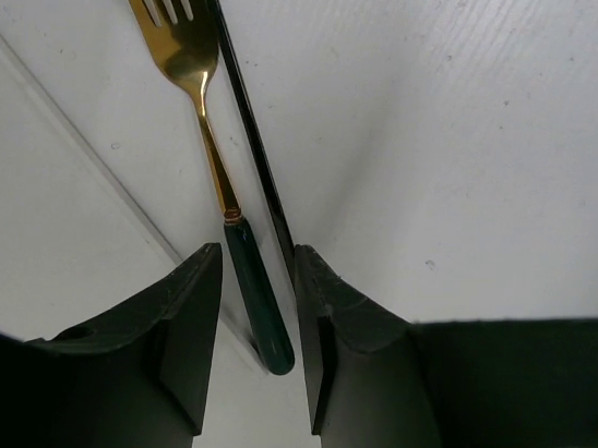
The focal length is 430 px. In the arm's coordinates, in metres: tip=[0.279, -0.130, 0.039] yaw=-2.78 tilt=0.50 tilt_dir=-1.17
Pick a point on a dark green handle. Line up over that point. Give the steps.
Dark green handle: pixel (260, 297)
Where the gripper would land: (259, 218)
Gap right in the image ≈ 0.000 m
Gap up in the image ≈ -0.033 m
Image right, in the arm's axes = (cos(yaw), sin(yaw)) = (cos(-2.78), sin(-2.78)) = (-0.935, -0.354)
Image up, in the arm's axes = (-sin(yaw), cos(yaw)) = (0.354, -0.935)
Move = gap right * image right + gap up * image up = 0.000 * (-0.935, -0.354) + (-0.033) * (0.354, -0.935) = (-0.012, 0.031) m
New position = tip + move = (0.279, -0.130) + (-0.012, 0.031) = (0.267, -0.099) m
Length of the move = sqrt((-0.012)^2 + 0.031^2) = 0.033 m
Lined up before moving (within 0.02 m)? 0.033 >= 0.02, so no
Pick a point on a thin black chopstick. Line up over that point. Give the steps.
Thin black chopstick: pixel (248, 124)
Where the gripper would land: (259, 218)
Gap right in the image ≈ -0.003 m
Gap up in the image ≈ 0.040 m
Image right, in the arm's axes = (cos(yaw), sin(yaw)) = (cos(-2.78), sin(-2.78)) = (-0.935, -0.354)
Image up, in the arm's axes = (-sin(yaw), cos(yaw)) = (0.354, -0.935)
Move = gap right * image right + gap up * image up = -0.003 * (-0.935, -0.354) + 0.040 * (0.354, -0.935) = (0.017, -0.036) m
New position = tip + move = (0.279, -0.130) + (0.017, -0.036) = (0.296, -0.166) m
Length of the move = sqrt(0.017^2 + (-0.036)^2) = 0.040 m
Lined up before moving (within 0.02 m)? 0.040 >= 0.02, so no
